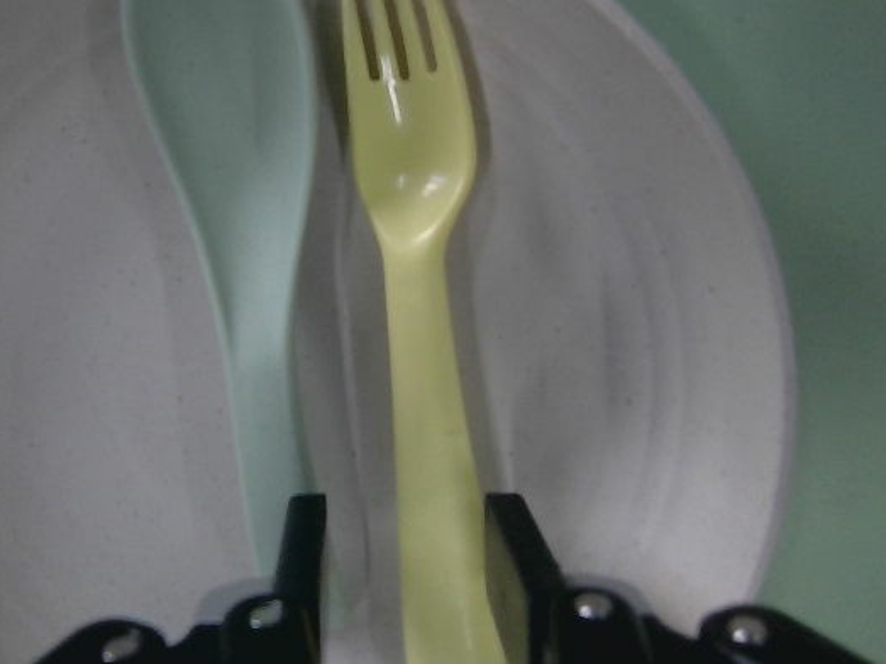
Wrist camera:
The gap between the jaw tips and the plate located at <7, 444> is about 0.09 meters.
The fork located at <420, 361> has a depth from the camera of 0.16 meters.
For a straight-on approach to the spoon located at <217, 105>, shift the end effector 0.04 meters left and 0.09 meters up.
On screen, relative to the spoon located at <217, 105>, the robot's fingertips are lower.
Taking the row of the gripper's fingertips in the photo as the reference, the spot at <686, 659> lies below it.
